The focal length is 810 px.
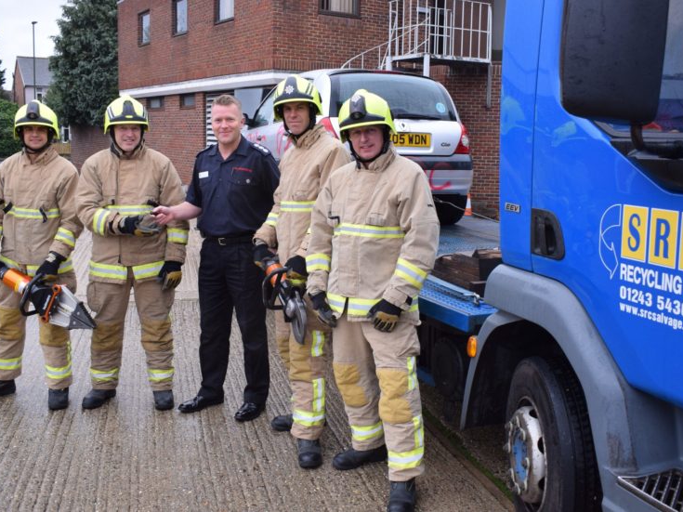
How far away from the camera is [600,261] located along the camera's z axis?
2669 millimetres

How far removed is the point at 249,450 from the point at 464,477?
3.93 ft

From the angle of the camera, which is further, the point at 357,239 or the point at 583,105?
the point at 357,239

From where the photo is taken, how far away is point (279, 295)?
430 cm

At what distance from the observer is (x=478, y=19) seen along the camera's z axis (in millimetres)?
15340

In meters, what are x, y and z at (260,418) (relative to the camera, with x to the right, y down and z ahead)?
(-0.50, 1.00, 4.97)

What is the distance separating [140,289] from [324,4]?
1270 cm

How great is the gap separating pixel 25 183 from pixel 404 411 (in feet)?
9.64

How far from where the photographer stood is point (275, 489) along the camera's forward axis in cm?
398

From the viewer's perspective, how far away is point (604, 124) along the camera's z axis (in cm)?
267

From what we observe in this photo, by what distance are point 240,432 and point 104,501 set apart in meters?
1.06

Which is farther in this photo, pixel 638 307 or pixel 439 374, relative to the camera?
pixel 439 374

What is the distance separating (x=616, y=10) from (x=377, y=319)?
6.10 ft

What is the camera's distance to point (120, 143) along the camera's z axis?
4.94 m

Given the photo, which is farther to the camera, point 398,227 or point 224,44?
point 224,44

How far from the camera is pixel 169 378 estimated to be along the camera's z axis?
206 inches

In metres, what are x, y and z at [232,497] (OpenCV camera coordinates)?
(-0.52, 1.16, 3.88)

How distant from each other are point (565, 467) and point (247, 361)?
2496 mm

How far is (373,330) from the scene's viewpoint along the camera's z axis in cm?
373

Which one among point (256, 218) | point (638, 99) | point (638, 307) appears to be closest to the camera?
point (638, 99)

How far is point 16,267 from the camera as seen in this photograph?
5.14 m

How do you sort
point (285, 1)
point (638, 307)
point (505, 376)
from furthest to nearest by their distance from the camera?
point (285, 1), point (505, 376), point (638, 307)

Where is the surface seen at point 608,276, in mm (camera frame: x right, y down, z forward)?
(873, 67, 2640)
